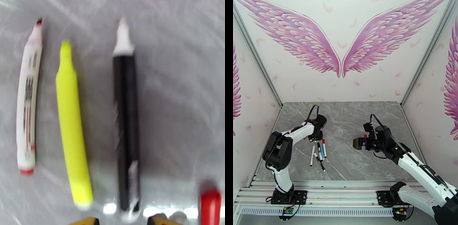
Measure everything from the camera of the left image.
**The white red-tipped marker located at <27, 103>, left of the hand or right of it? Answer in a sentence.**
Compared with the jaws, the white red-tipped marker located at <27, 103> is off to the left.

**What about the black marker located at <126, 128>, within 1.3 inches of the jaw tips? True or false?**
false

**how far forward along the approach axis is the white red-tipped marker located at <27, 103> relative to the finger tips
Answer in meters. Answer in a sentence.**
Measured along the approach axis, the fingertips are short of the white red-tipped marker located at <27, 103> by 0.062 meters.

